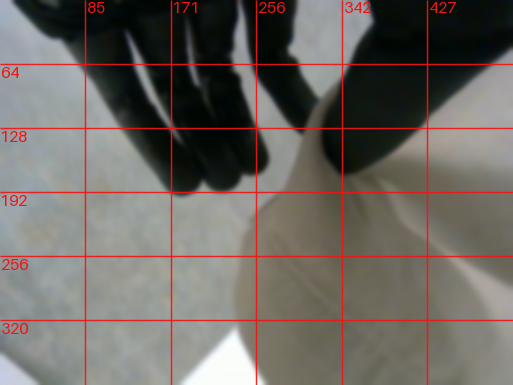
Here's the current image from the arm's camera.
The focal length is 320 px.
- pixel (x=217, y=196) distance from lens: 26.9 in
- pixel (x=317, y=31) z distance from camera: 29.6 in
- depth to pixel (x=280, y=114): 28.6 in
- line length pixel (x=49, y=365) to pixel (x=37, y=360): 0.9 in
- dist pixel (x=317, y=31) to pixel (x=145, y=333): 30.8 in
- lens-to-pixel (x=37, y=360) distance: 22.8 in
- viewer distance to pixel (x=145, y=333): 25.2 in
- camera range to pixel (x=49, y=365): 23.1 in
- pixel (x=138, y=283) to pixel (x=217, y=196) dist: 9.4 in
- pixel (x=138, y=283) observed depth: 25.0 in
